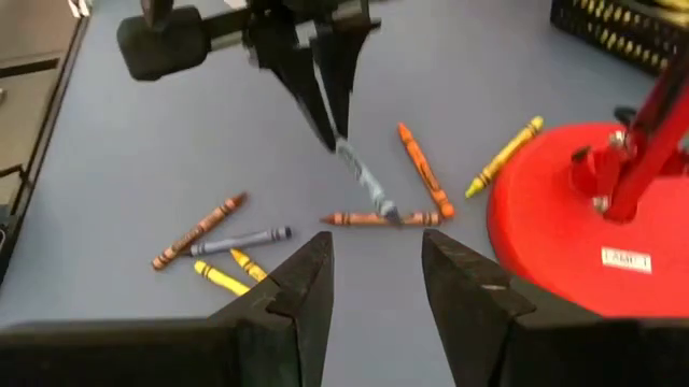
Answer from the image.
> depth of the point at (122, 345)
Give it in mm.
Close to 35 mm.
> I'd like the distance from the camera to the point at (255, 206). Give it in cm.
Depth: 28.9 cm.
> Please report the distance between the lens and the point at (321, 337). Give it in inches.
I'd estimate 3.3 in.
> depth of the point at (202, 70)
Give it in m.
About 0.372 m.
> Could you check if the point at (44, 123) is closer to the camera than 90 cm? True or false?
true
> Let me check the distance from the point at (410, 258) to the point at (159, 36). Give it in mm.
Straight line: 203 mm.
